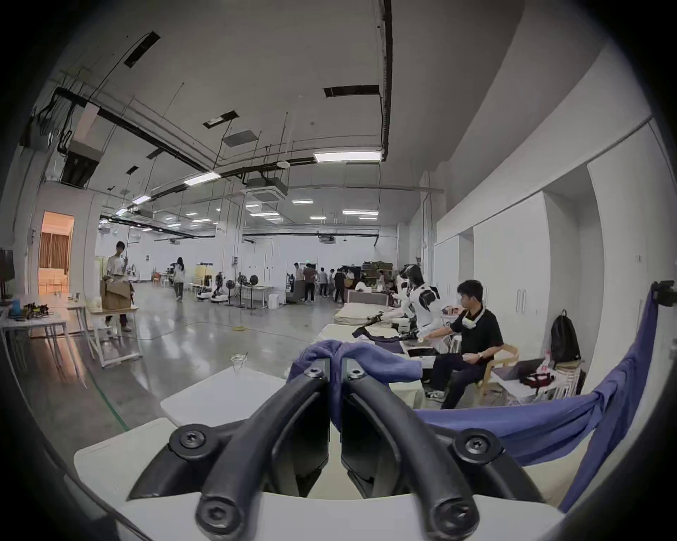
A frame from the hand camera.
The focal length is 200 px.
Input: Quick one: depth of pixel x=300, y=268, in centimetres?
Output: 747.9 centimetres
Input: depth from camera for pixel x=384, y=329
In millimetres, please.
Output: 3146 millimetres
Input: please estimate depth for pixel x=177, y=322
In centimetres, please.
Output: 354.4 centimetres
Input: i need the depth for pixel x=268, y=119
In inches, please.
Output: 158.9 inches
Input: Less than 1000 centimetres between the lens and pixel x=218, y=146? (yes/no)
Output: yes
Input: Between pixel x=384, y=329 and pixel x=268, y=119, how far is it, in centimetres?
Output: 563.1 centimetres
